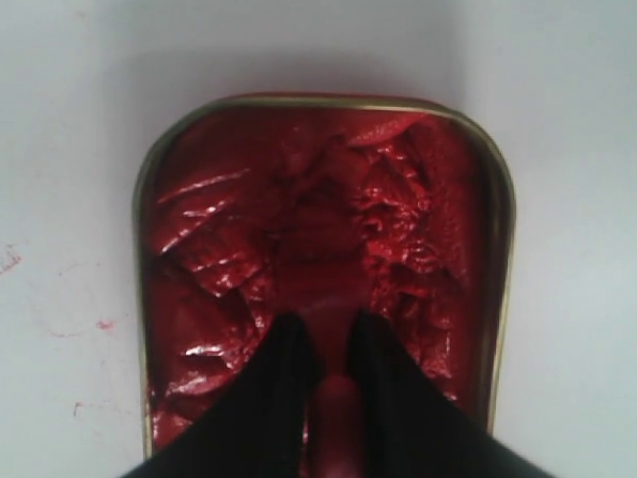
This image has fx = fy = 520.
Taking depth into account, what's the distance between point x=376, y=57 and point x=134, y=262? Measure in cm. roughly 7 centimetres
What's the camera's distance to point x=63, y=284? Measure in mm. roughly 122 millimetres
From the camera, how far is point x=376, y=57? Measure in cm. roughly 11 centimetres
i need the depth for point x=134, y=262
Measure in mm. roughly 121 millimetres
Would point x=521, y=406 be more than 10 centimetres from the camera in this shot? yes
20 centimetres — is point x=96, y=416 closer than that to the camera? yes
